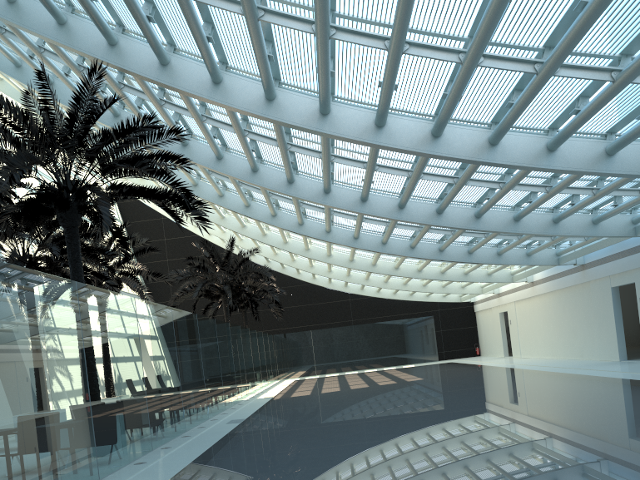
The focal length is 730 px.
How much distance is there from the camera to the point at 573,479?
247 inches

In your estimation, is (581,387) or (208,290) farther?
(208,290)

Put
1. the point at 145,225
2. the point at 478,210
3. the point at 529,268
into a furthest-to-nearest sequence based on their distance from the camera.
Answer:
the point at 145,225 > the point at 529,268 > the point at 478,210

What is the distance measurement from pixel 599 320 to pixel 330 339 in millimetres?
20119

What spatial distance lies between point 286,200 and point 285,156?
18.6ft

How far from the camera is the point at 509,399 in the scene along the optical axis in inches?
563

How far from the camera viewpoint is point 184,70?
12.9m

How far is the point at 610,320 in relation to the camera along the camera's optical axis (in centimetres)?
2254

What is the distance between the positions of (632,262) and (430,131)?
10806 mm

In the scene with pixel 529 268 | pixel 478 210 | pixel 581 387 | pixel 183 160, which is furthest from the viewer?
pixel 529 268

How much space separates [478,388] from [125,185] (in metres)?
9.92

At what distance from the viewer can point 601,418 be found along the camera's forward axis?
10.0 metres

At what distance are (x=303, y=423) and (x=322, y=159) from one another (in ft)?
18.1

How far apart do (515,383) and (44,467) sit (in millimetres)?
13772

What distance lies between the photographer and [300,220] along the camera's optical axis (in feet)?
78.8

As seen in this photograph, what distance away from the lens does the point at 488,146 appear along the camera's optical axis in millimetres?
12574

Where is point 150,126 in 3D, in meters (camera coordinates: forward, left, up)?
(12.38, 2.82, 1.86)

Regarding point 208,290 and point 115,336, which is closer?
point 115,336

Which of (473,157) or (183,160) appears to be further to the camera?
(183,160)

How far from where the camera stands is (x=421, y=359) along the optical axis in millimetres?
41220

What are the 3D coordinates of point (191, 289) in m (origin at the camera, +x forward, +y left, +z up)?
(30.38, 5.38, -2.06)

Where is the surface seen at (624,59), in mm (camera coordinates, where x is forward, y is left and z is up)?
(9664, -3799, 2211)

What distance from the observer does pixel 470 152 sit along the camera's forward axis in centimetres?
1257
